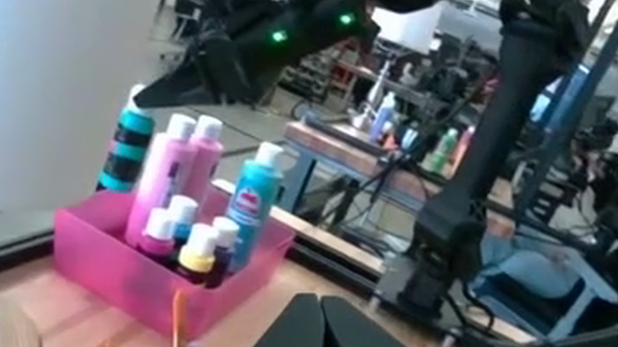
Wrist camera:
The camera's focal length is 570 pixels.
If you measured from the camera, would the point at column 604, row 161 or the point at column 402, row 28 be closer?
the point at column 604, row 161
If you measured from the camera, would the point at column 84, row 339 or the point at column 597, row 161 be closer?
the point at column 84, row 339
If you measured from the camera, would the point at column 7, row 279 or the point at column 430, row 168 be closer?
the point at column 7, row 279
Estimate how far from the lens the point at column 615, row 274 is. Use feet.
about 6.1 feet
I want to know how far the point at column 615, row 274 is from the point at column 430, row 168. Use feet.
about 2.2 feet
